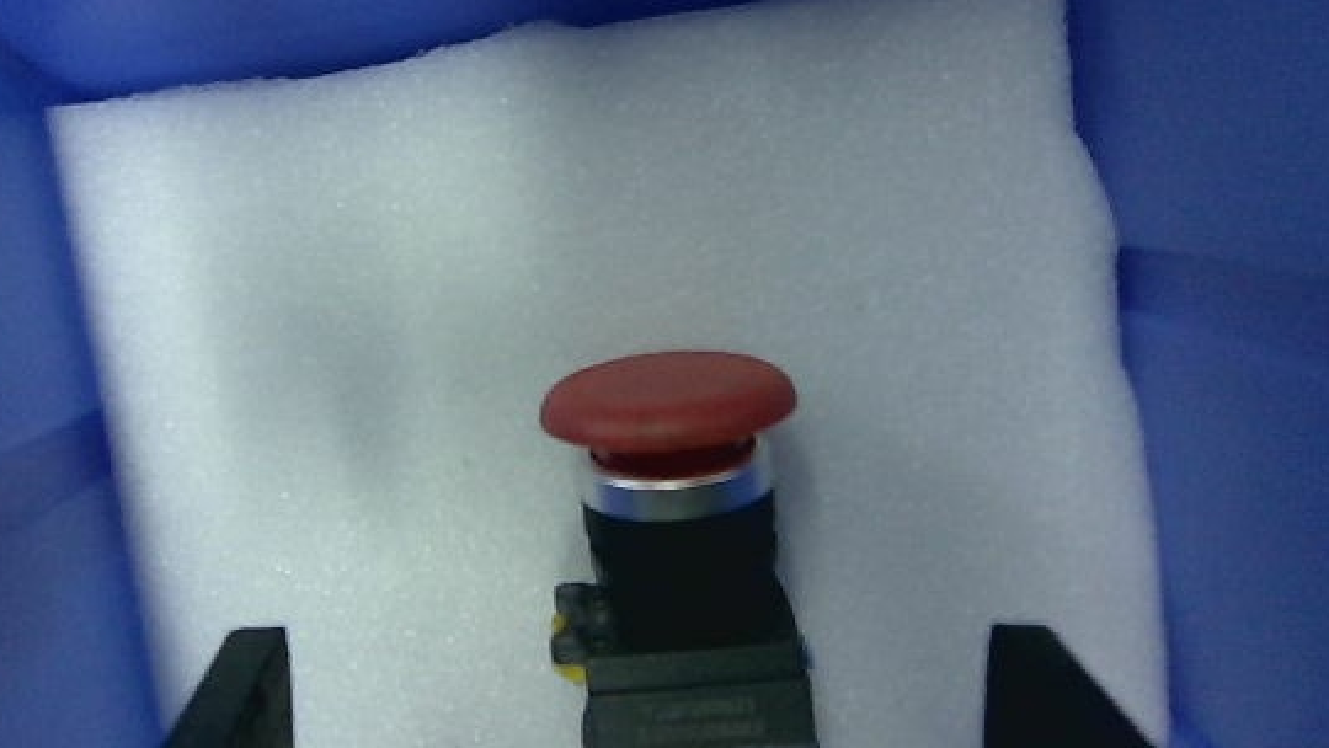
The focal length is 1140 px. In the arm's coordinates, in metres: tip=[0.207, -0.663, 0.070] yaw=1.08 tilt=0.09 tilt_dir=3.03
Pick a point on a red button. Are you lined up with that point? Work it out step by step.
Red button: at (670, 569)
Where the gripper would land: (647, 634)
Gap right in the image ≈ 0.004 m
Gap up in the image ≈ 0.010 m
Image right, in the arm's axes = (cos(yaw), sin(yaw)) = (cos(1.08), sin(1.08)) = (0.471, 0.882)
Image up, in the arm's axes = (-sin(yaw), cos(yaw)) = (-0.882, 0.471)
Move = gap right * image right + gap up * image up = 0.004 * (0.471, 0.882) + 0.010 * (-0.882, 0.471) = (-0.007, 0.008) m
New position = tip + move = (0.207, -0.663) + (-0.007, 0.008) = (0.200, -0.655) m
Distance to move = sqrt((-0.007)^2 + 0.008^2) = 0.011 m
Lined up (within 0.02 m)? 0.011 < 0.02, so yes
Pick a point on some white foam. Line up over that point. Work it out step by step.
White foam: at (385, 286)
Where the gripper would land: (647, 634)
Gap right in the image ≈ -0.043 m
Gap up in the image ≈ 0.050 m
Image right, in the arm's axes = (cos(yaw), sin(yaw)) = (cos(1.08), sin(1.08)) = (0.471, 0.882)
Image up, in the arm's axes = (-sin(yaw), cos(yaw)) = (-0.882, 0.471)
Move = gap right * image right + gap up * image up = -0.043 * (0.471, 0.882) + 0.050 * (-0.882, 0.471) = (-0.064, -0.014) m
New position = tip + move = (0.207, -0.663) + (-0.064, -0.014) = (0.143, -0.677) m
Distance to move = sqrt((-0.064)^2 + (-0.014)^2) = 0.066 m
Lined up to begin with (within 0.02 m)? 0.066 >= 0.02, so no
